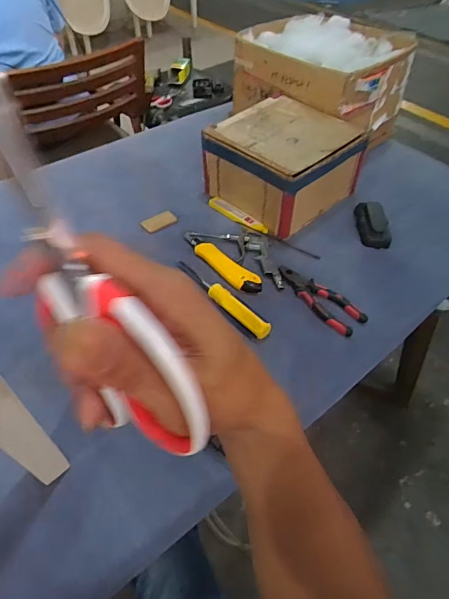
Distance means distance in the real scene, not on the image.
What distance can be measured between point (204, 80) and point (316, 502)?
2.063 metres

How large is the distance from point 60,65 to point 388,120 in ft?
3.103

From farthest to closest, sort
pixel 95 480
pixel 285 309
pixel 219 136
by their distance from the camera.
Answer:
pixel 219 136 → pixel 285 309 → pixel 95 480

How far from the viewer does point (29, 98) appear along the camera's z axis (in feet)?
4.062

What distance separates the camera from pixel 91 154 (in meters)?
0.931

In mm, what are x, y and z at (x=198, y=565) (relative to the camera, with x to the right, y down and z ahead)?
(-38, 395, 621)

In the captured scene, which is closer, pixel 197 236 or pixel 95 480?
pixel 95 480

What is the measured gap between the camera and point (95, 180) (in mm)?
857

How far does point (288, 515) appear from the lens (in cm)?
26.6

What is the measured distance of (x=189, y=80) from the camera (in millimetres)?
1961

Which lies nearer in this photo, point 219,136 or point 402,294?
point 402,294

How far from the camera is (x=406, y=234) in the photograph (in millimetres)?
827

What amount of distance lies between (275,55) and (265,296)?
0.516 m

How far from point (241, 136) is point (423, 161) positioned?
19.38 inches

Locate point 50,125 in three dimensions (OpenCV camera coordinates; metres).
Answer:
(-0.561, -0.561, 1.343)

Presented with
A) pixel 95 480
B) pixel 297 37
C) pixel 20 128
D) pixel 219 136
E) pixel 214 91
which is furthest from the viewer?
pixel 214 91

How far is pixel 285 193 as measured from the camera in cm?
68.2

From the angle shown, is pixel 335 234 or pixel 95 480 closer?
pixel 95 480

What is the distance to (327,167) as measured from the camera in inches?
27.74

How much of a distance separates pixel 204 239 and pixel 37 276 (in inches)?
22.06

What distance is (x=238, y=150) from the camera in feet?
2.336

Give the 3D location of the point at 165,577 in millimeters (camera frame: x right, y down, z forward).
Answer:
(-87, 410, 616)

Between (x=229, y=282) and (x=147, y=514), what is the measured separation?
348 mm
